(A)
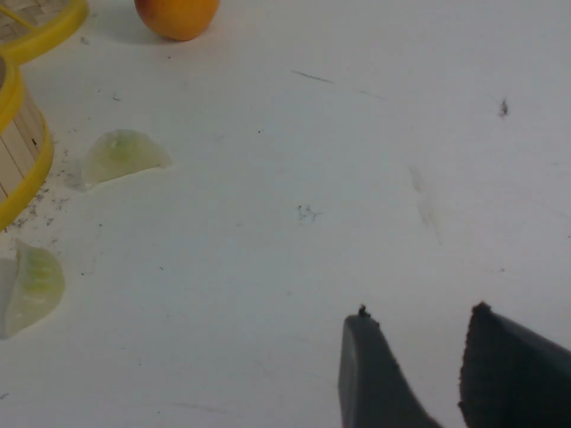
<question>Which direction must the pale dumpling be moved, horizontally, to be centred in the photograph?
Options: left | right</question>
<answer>right</answer>
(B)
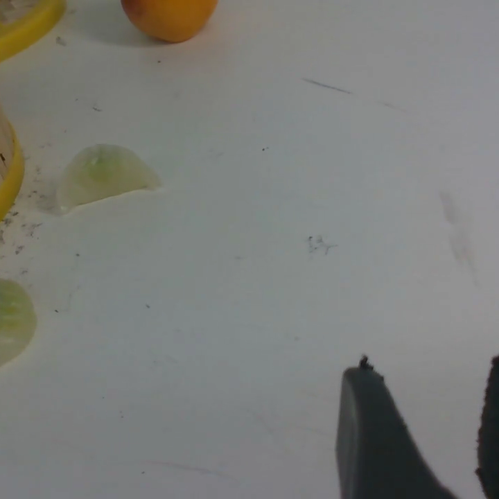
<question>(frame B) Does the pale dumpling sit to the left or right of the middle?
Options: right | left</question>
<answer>left</answer>
